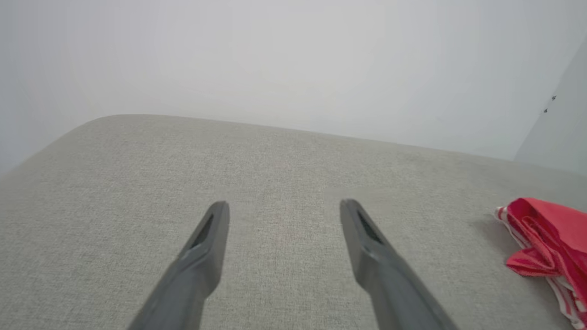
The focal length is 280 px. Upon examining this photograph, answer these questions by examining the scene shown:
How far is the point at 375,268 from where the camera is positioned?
76 mm

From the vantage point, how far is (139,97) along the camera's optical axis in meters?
0.660

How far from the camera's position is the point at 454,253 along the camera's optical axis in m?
0.288

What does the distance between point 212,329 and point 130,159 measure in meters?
0.261

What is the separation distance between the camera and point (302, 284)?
0.237 m

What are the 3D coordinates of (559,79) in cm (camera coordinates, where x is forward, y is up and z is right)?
(69.6, 21.6, 67.1)

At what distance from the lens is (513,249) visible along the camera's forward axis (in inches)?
12.09

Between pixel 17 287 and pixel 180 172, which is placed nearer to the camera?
pixel 17 287

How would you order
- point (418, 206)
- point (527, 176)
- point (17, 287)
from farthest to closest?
point (527, 176)
point (418, 206)
point (17, 287)

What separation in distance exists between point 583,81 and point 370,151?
0.684 m

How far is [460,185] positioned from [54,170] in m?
0.543

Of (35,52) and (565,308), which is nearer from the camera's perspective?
(565,308)

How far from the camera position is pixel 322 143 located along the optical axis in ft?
1.575

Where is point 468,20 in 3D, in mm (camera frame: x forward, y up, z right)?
(614, 318, 384)

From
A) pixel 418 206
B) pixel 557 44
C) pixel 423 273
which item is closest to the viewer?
pixel 423 273

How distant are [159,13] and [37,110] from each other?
40.1cm

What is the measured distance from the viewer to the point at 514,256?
0.285 meters

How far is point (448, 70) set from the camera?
2.198 feet

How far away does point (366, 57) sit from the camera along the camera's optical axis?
2.120 feet

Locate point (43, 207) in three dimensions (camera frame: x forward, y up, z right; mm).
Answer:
(277, -44, -257)

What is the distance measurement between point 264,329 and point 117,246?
0.148 meters

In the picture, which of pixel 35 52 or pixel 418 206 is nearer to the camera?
pixel 418 206

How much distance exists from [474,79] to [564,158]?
42.0 centimetres
